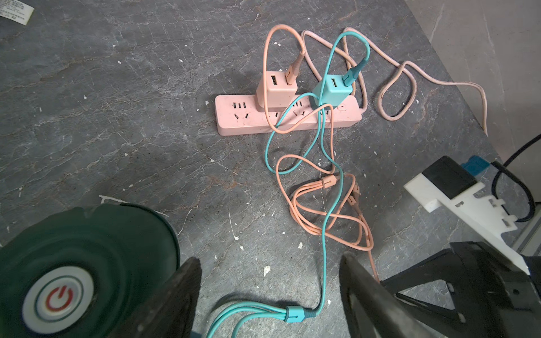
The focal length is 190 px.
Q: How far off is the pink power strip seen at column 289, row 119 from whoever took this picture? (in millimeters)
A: 263 mm
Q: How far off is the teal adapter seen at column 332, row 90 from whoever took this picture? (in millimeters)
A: 242 mm
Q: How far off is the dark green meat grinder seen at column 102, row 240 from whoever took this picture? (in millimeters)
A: 101 mm
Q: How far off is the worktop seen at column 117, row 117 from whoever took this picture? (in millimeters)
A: 223 mm
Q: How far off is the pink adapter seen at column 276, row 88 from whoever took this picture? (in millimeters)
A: 214 mm
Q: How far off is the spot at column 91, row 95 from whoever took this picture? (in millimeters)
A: 221 mm
